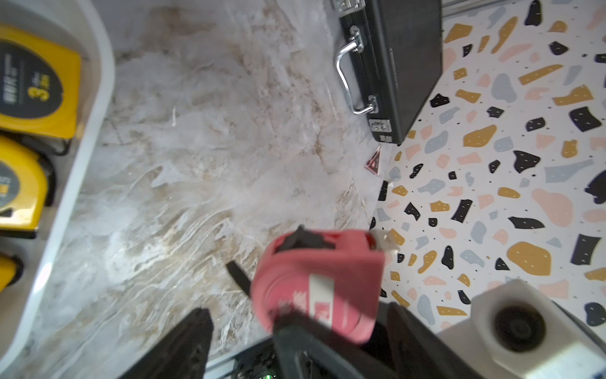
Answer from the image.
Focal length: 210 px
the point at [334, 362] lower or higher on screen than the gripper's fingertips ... Lower.
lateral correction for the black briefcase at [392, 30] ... Right.
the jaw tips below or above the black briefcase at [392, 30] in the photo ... Below.
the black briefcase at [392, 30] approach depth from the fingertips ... 0.30 metres.
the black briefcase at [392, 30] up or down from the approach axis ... Up.
